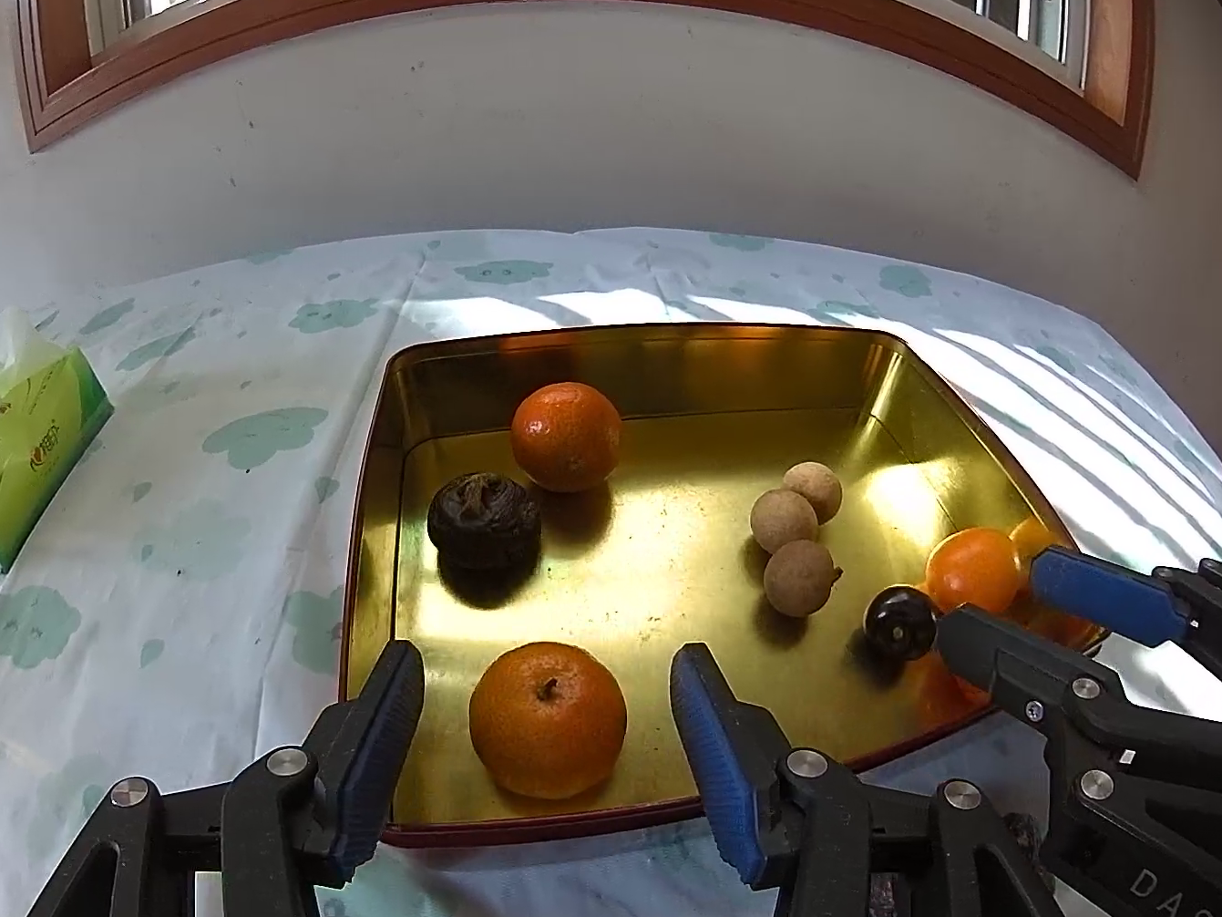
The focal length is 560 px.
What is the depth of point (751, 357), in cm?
23.1
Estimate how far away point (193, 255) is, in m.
0.55
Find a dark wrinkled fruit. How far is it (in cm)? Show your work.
Pixel: (483, 520)
Edge pixels: (427, 521), (539, 521)
Span in pixels = 539 − 427 = 112 px
Real span ≈ 3.8 cm
Depth = focal length × real span / span in pixels = 560 × 3.8 / 112 = 19.0 cm
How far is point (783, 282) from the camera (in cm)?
37.2
